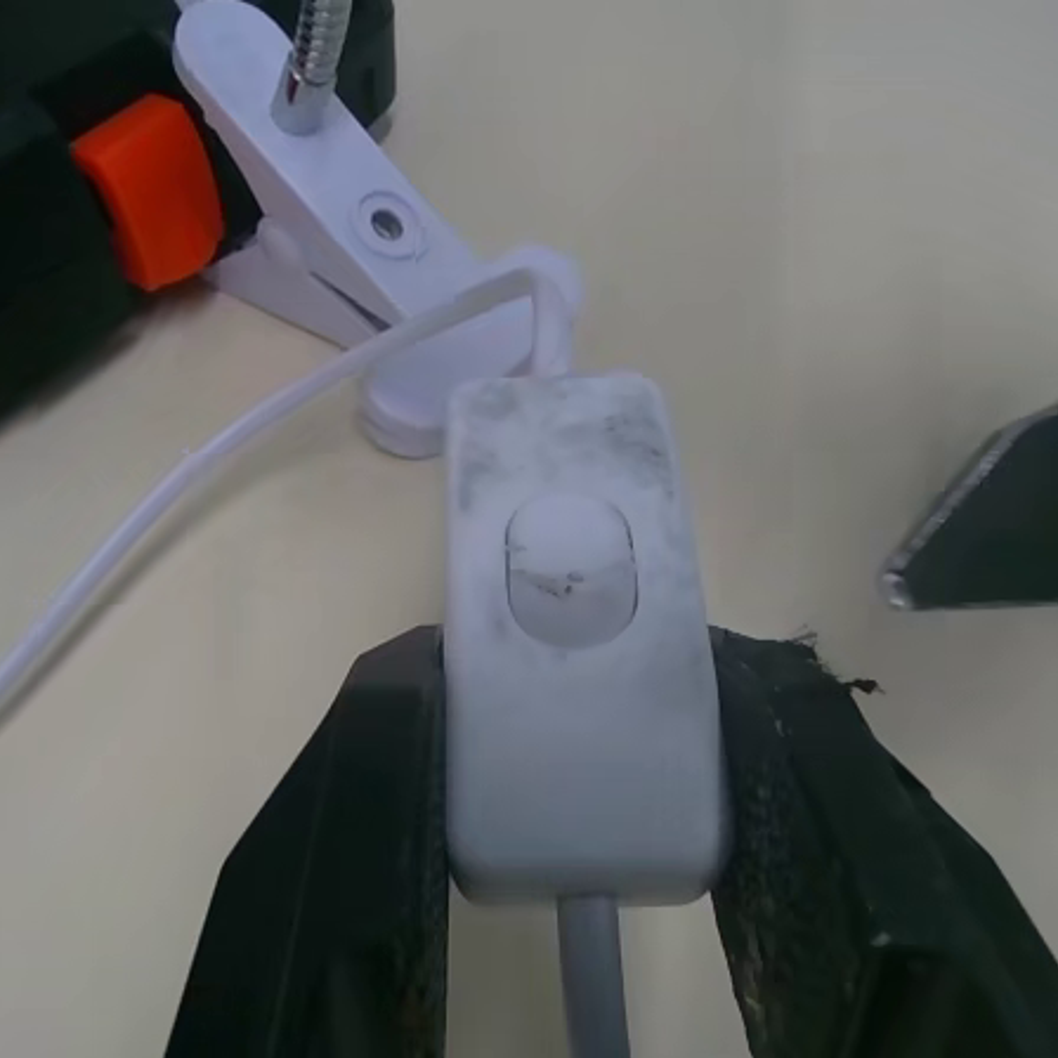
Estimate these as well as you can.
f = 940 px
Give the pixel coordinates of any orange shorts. The camera can't see the orange shorts from here.
